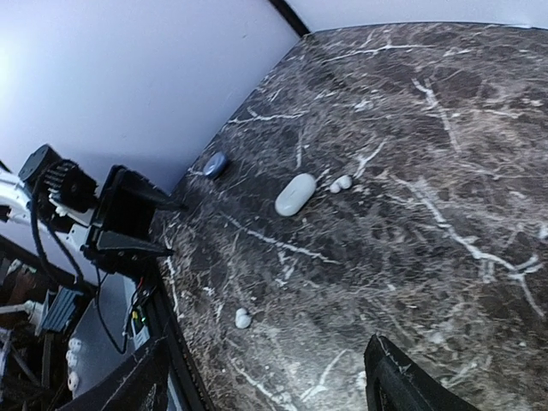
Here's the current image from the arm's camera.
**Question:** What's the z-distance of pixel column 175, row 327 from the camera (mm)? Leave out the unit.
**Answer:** 443

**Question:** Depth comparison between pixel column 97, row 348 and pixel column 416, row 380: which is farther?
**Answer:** pixel column 97, row 348

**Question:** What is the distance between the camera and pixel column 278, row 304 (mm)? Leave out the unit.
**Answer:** 341

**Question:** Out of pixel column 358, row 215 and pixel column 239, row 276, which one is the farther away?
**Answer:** pixel column 239, row 276

